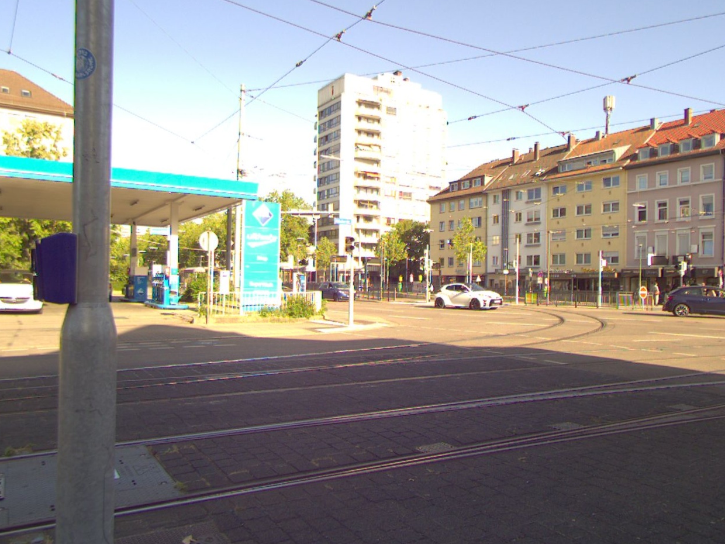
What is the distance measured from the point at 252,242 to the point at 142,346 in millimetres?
8736

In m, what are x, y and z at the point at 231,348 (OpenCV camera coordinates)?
(-2.50, 1.41, 10.82)

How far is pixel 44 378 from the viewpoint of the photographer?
7.39 metres

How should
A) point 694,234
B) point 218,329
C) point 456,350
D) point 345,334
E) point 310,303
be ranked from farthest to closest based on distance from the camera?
1. point 694,234
2. point 310,303
3. point 218,329
4. point 345,334
5. point 456,350

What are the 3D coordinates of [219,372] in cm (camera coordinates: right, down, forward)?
(-206, 139, 817)

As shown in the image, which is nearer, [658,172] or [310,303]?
[310,303]

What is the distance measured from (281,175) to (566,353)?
80.3 ft

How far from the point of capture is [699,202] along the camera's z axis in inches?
2302

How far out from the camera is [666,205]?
6075 centimetres

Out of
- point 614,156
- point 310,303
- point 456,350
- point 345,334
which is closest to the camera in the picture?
point 456,350

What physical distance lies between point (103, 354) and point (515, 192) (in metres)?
73.3

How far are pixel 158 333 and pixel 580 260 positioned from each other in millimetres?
62946

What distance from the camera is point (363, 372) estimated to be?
825 centimetres

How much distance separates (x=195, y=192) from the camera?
78.7 ft

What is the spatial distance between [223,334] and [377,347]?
17.1ft

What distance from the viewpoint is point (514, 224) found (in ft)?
255

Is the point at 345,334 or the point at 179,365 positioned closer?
the point at 179,365

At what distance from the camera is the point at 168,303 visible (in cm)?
2479

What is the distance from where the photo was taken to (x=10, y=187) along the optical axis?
23.2m

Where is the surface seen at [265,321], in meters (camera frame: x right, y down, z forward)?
(-3.03, 1.47, 17.67)

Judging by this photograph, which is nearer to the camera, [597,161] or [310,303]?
[310,303]

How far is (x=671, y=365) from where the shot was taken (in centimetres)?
955

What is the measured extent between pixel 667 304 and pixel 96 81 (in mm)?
29421
